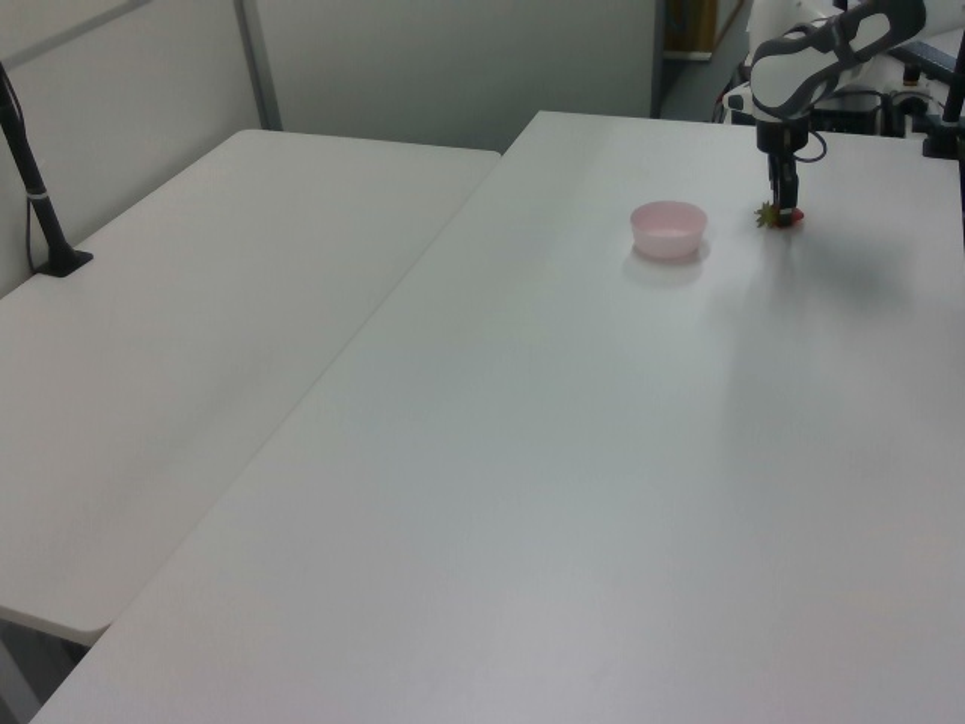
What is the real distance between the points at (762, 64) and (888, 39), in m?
0.169
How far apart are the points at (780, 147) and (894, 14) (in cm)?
33.1
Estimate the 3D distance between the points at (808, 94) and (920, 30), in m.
0.157
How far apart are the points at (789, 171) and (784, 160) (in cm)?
1.7
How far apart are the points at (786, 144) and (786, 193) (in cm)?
7.3
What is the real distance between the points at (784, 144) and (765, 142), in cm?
2.9
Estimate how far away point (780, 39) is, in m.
1.191
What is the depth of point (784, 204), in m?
1.400
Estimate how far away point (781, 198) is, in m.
1.386
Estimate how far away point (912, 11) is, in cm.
103.0
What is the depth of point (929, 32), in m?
1.050
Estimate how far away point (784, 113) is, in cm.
122.4
